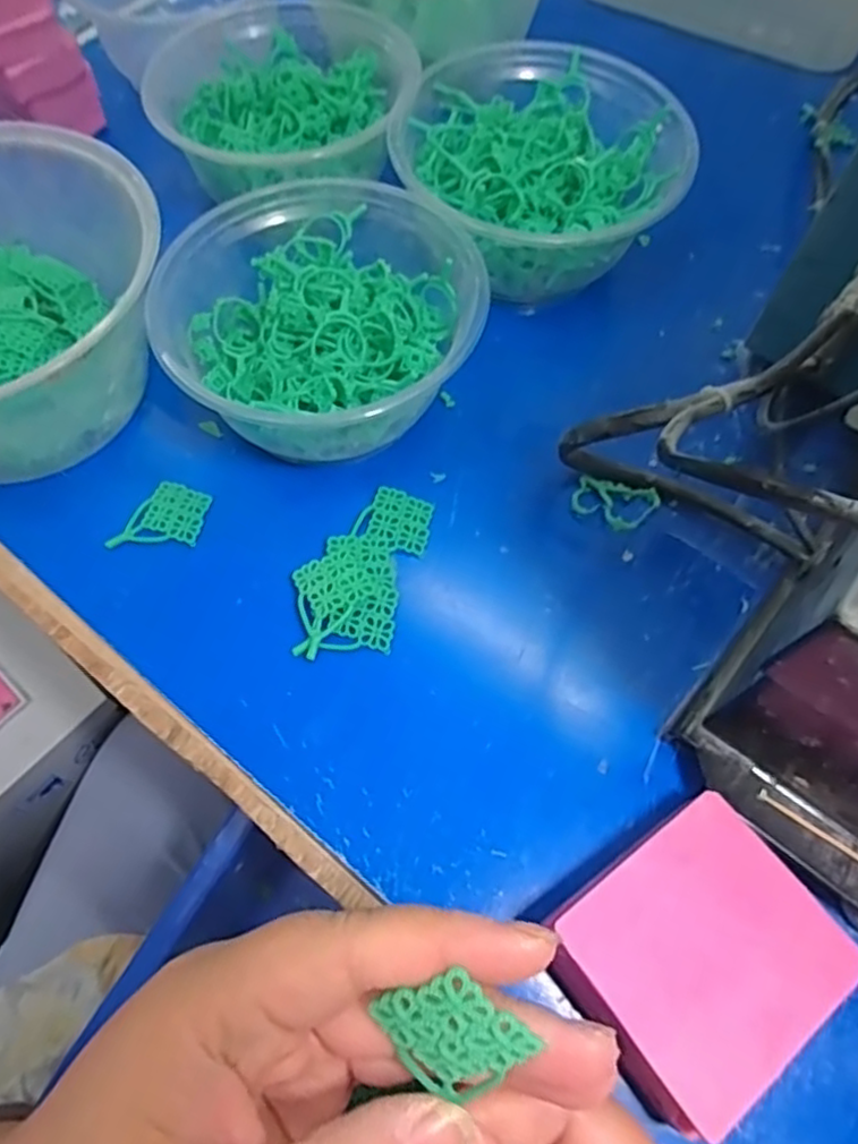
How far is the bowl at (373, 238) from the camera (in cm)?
32.1
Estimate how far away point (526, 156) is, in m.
0.322
